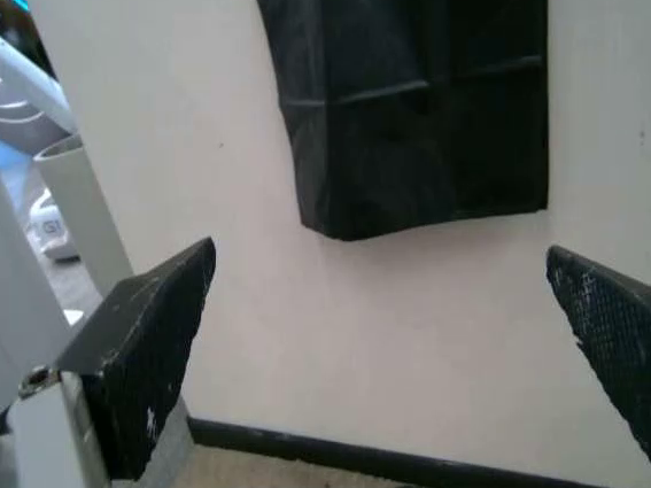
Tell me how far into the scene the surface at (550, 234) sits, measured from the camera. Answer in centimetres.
40.6 cm
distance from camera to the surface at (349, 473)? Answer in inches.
27.6 in
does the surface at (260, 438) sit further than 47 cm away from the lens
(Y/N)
Y
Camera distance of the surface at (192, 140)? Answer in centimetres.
55.2 cm
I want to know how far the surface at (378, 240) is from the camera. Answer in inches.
20.0 in
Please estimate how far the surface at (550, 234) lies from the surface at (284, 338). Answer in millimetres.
421 mm
